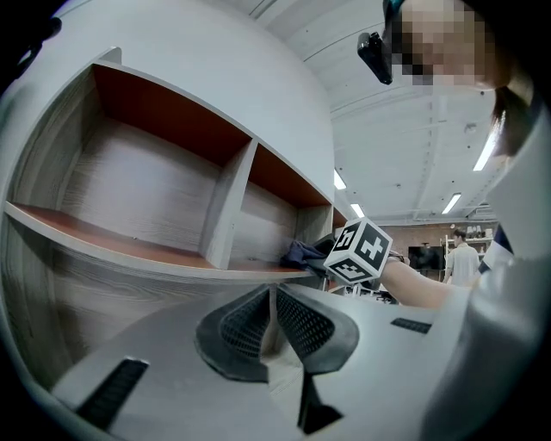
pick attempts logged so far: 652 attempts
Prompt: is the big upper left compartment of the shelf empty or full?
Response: it's empty.

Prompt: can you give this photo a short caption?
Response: gripper's view of a wooden shelf unit

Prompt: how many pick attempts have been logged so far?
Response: 652 attempts

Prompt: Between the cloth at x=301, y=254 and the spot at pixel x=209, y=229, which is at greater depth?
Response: The cloth at x=301, y=254

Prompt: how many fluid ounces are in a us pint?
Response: 16 fluid ounces

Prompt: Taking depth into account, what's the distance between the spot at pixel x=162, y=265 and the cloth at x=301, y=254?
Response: About 0.275 m

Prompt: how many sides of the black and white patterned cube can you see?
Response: three sides

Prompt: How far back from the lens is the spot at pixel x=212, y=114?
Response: About 0.144 m

